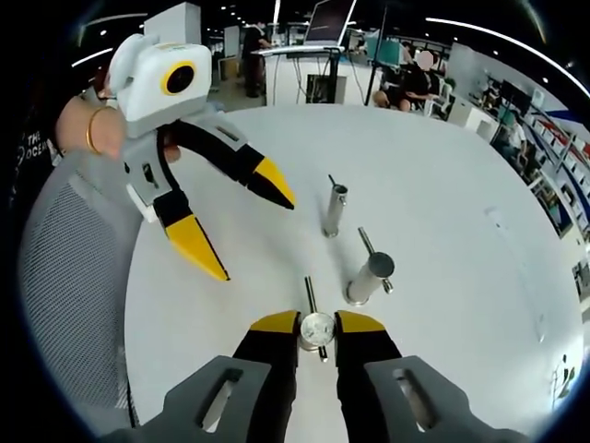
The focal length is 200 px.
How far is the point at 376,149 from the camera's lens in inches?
13.18

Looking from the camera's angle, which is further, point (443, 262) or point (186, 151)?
point (186, 151)

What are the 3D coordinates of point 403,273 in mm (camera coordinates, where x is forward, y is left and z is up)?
(188, -103, -52)

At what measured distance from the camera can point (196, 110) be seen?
5.08 inches

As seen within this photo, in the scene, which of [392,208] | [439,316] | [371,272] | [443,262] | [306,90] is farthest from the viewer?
[306,90]

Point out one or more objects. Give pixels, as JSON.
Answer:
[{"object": "mesh chair", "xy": [64, 278]}, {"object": "cotter pin", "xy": [311, 295]}]

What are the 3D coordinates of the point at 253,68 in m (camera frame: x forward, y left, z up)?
(2.418, 0.910, 2.628)

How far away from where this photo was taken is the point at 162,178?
0.104 meters

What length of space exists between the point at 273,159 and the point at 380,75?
1993 mm

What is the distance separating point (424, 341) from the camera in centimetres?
14.2

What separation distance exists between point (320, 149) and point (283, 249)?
0.657 feet

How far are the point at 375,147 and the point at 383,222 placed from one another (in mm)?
190

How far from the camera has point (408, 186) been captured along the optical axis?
27.6 cm

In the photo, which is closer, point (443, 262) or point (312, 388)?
point (312, 388)

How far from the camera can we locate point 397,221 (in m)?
0.231

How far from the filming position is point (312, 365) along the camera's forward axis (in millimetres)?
133

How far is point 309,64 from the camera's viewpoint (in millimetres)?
1363

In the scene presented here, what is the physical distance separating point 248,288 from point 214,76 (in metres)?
4.693
